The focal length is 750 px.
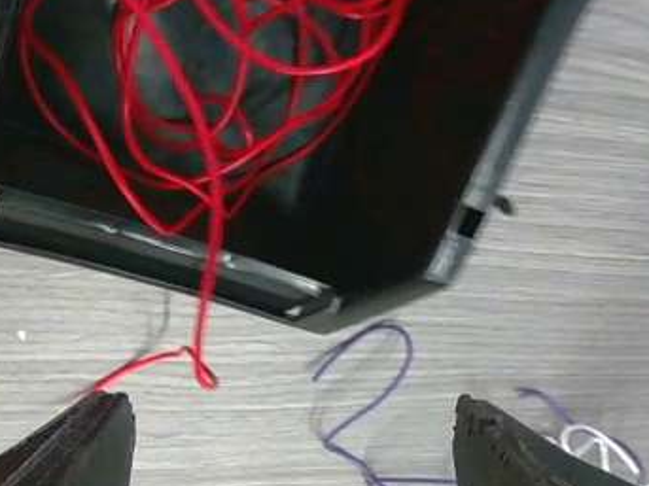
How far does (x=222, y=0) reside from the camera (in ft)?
0.712

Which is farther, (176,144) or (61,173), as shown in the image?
(176,144)

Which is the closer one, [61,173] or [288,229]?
[61,173]

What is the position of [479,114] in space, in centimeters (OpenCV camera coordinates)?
(3.7, -3.0, 18.0)

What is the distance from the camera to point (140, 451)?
263 millimetres

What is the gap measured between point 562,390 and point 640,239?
0.071 metres

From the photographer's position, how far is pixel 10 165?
7.33 inches

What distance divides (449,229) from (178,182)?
86 millimetres

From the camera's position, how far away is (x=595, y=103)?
0.891 feet

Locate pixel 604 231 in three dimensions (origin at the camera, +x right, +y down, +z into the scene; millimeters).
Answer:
(109, -4, 294)

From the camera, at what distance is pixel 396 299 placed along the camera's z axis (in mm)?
196

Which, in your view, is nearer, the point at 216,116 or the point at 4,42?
the point at 4,42

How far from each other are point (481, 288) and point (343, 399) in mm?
68

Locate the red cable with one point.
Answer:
(212, 33)

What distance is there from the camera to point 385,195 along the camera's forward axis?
0.209 meters

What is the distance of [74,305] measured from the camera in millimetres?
237

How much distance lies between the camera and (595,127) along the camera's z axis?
0.275 meters

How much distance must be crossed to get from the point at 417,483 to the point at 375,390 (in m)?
0.055
